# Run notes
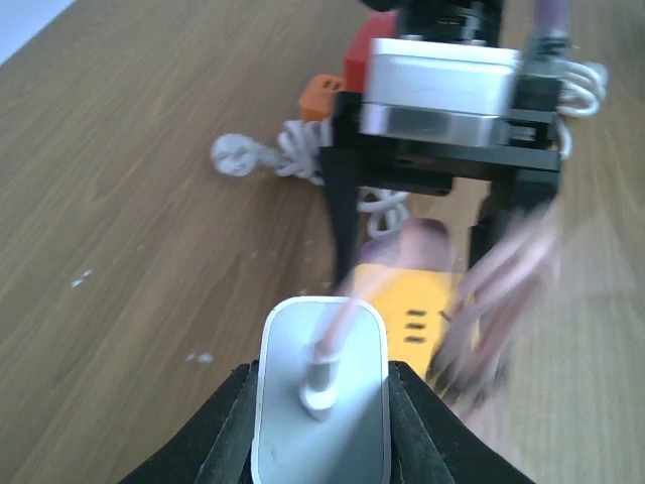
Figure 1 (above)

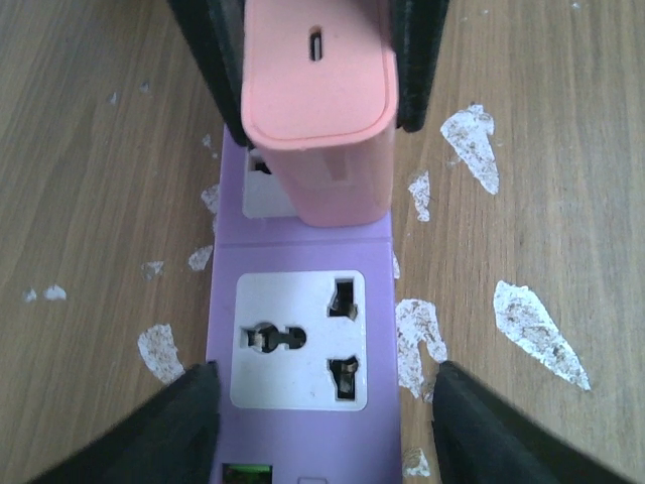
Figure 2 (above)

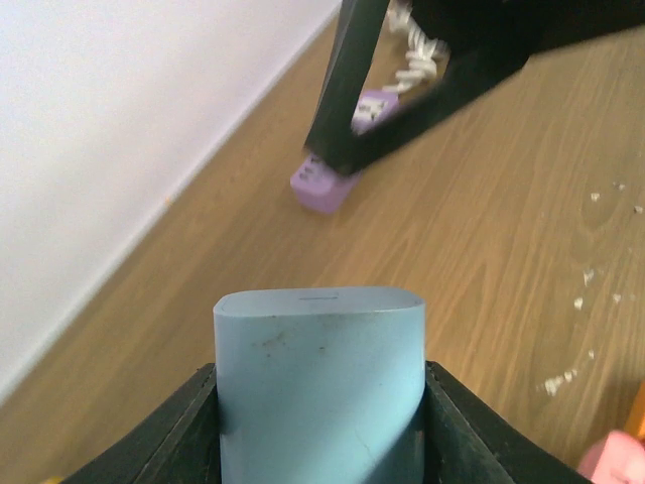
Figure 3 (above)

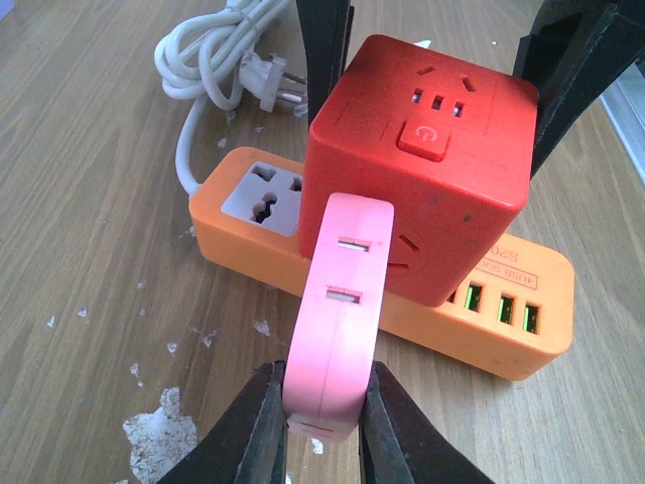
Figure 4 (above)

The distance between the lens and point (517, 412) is 16.6 centimetres.
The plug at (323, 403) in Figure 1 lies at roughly 7.7 centimetres from the camera.
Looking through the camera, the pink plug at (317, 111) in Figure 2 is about 6.7 centimetres away.
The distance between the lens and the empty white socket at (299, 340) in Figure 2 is 9.9 centimetres.
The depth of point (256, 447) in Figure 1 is 7.8 centimetres.
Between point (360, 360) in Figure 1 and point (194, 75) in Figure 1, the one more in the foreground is point (360, 360) in Figure 1.
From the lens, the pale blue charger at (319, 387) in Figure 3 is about 7.1 centimetres away.
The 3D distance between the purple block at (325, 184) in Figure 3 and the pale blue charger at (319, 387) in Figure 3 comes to 34.1 centimetres.
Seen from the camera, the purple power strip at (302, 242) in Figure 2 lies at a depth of 10.4 centimetres.
